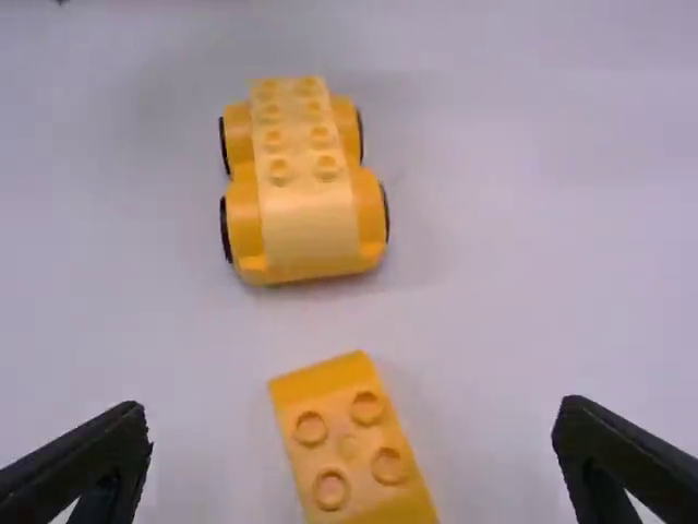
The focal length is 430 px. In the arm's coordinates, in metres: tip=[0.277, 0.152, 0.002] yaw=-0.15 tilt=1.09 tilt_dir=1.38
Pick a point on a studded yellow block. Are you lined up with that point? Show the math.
Studded yellow block: at (357, 474)
Where the gripper would land, going straight down: (347, 450)
Gap right in the image ≈ 0.003 m
Gap up in the image ≈ -0.006 m
Image right, in the arm's axes = (cos(yaw), sin(yaw)) = (cos(-0.15), sin(-0.15)) = (0.989, -0.149)
Image up, in the arm's axes = (-sin(yaw), cos(yaw)) = (0.149, 0.989)
Move = gap right × image right + gap up × image up = 0.003 × (0.989, -0.149) + (-0.006) × (0.149, 0.989) = (0.002, -0.006) m
Target = tip + move = (0.277, 0.152) + (0.002, -0.006) = (0.279, 0.146) m
Length of the move = √(0.002² + (-0.006)²) = 0.006 m
Lined up (within 0.02 m)? 0.006 < 0.02, so yes
